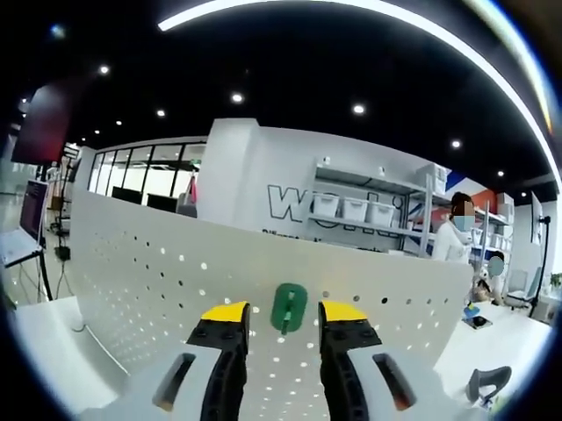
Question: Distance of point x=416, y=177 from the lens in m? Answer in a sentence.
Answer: Point x=416, y=177 appears at a camera distance of 2.31m.

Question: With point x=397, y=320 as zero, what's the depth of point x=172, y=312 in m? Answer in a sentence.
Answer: The depth gap between point x=397, y=320 and the farther point x=172, y=312 is 0.03m.

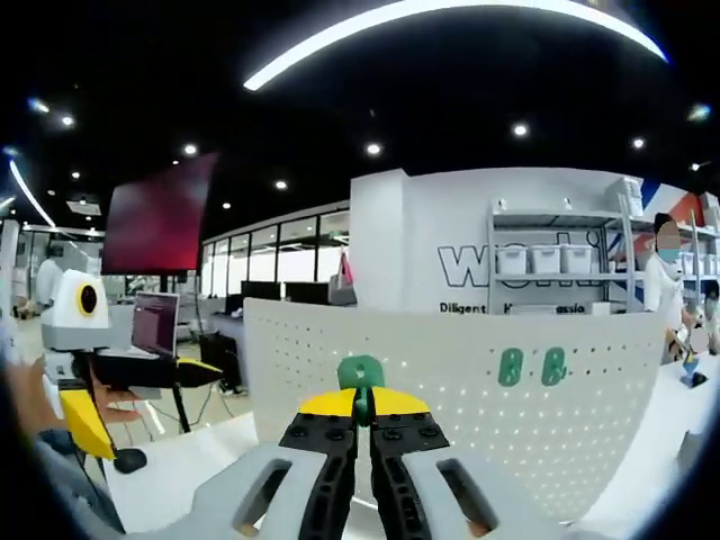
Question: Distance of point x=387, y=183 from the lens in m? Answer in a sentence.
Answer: Point x=387, y=183 appears at a camera distance of 2.70m.

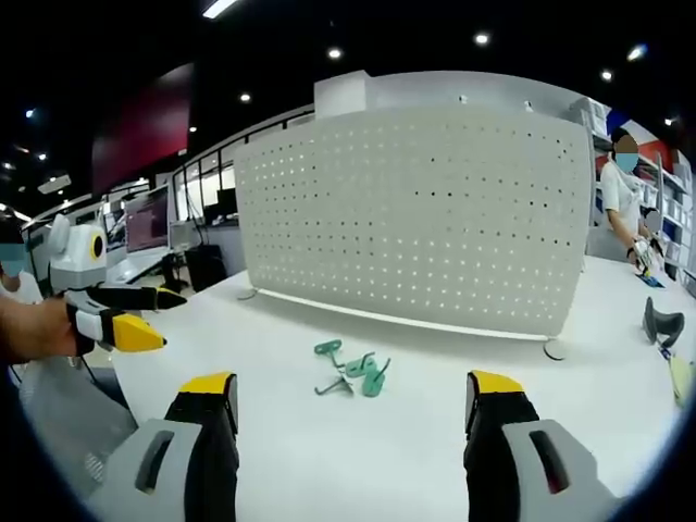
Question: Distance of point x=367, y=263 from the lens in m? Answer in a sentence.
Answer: Point x=367, y=263 appears at a camera distance of 0.40m.

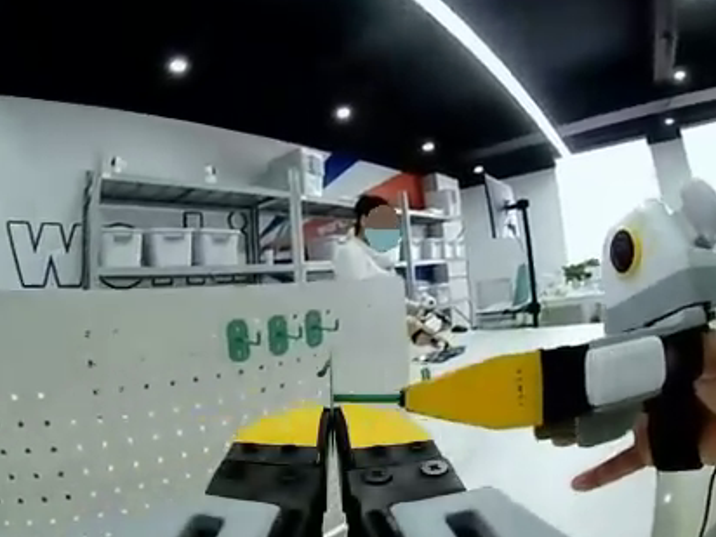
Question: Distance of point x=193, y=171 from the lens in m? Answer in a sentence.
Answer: Point x=193, y=171 appears at a camera distance of 2.78m.

